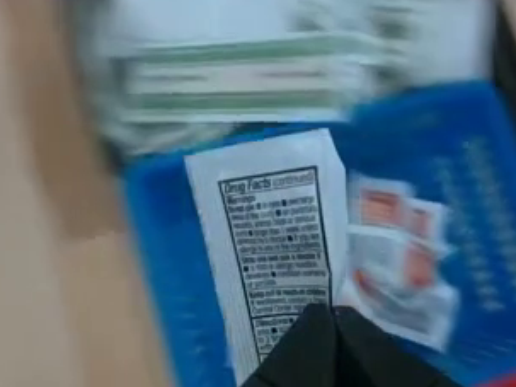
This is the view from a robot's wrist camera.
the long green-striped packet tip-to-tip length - 96 millimeters.
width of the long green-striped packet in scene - 31 millimeters.
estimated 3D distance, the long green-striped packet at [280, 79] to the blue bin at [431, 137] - 79 millimeters.
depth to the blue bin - 250 millimeters.
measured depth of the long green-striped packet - 213 millimeters.
